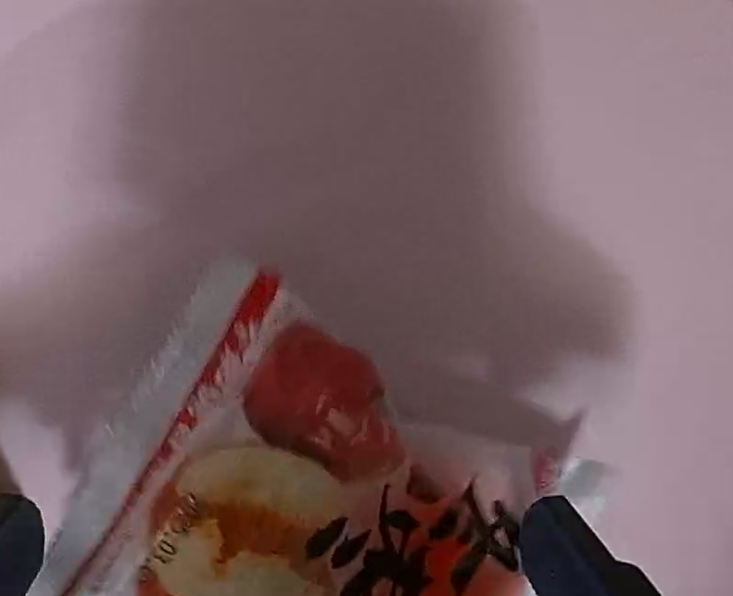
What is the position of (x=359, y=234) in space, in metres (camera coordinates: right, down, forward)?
(-0.002, -0.016, 0.145)

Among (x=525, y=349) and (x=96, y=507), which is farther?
(x=525, y=349)

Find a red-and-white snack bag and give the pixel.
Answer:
[317, 526]

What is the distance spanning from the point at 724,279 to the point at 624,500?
8.9cm

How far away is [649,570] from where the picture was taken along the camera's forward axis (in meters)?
0.153

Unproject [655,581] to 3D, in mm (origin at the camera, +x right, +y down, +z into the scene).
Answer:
(99, 89, 153)

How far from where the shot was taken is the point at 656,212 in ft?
0.570

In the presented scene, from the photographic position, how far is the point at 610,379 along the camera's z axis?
15.8 cm

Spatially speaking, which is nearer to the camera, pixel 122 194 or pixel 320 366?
pixel 320 366

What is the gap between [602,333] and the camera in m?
0.160

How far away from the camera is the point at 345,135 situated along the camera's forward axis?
0.488 feet

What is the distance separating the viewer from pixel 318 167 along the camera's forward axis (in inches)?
5.72

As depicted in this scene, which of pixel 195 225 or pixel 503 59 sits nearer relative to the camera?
pixel 195 225

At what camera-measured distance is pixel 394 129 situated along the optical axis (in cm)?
15.3

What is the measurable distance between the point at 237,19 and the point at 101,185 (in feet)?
0.205

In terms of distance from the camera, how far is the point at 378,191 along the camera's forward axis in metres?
0.148

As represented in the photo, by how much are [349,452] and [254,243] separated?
0.062 m

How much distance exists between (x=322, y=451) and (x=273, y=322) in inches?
1.26
